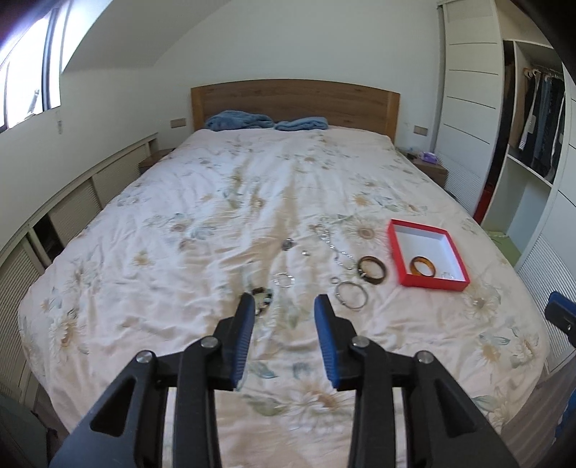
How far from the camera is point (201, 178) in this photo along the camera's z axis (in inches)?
35.27

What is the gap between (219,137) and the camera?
1.375 meters

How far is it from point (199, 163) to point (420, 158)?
1.902 metres

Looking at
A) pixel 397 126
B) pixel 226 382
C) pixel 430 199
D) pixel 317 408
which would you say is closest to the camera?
pixel 226 382

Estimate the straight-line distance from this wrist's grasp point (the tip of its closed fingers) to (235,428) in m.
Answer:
0.233

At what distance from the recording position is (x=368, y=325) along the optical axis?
37.6cm

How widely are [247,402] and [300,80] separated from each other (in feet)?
6.644

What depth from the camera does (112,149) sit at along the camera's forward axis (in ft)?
3.949

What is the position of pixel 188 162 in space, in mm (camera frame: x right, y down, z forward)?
(-544, -450, 1103)

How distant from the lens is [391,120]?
1.633 m

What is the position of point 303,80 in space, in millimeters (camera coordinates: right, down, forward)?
(155, -1366, 1490)

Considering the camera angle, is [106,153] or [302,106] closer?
[106,153]

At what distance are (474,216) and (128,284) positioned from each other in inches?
83.78

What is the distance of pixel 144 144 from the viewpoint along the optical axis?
1.628 meters

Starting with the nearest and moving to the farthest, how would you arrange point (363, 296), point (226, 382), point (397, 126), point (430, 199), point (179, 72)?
point (226, 382), point (363, 296), point (430, 199), point (179, 72), point (397, 126)

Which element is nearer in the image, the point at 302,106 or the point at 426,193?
the point at 426,193

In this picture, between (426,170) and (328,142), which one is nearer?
(328,142)

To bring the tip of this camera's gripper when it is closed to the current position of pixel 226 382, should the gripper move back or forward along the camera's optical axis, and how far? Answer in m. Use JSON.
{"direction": "back", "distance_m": 0.070}

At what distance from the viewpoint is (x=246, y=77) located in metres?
1.498

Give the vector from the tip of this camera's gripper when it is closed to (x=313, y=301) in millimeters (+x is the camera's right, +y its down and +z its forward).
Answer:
(55, 82, 292)

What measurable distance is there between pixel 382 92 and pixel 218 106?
57.56 inches

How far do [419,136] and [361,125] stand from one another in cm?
68.9

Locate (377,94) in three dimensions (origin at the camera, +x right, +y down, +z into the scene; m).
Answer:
(0.820, -1.314, 1.508)

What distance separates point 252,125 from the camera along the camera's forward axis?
4.750ft

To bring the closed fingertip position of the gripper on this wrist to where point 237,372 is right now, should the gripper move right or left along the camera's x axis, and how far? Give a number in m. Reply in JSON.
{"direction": "left", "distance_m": 0.017}

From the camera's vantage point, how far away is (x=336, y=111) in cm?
163.4

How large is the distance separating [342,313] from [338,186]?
1.842 feet
